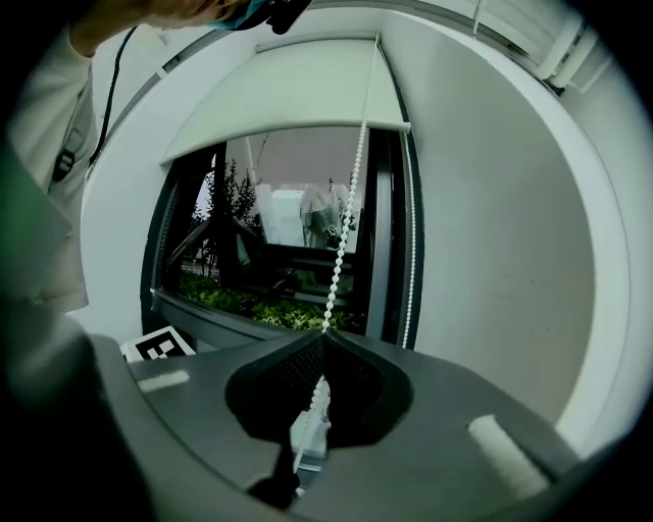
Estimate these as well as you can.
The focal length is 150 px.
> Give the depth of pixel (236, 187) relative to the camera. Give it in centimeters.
58.7 cm.
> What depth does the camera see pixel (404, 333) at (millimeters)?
227 mm.
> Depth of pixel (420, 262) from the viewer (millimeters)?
236 mm.
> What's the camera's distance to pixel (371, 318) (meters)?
0.269 m.
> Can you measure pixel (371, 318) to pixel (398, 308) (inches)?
2.1 in.
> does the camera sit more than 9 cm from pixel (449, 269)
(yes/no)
Yes.
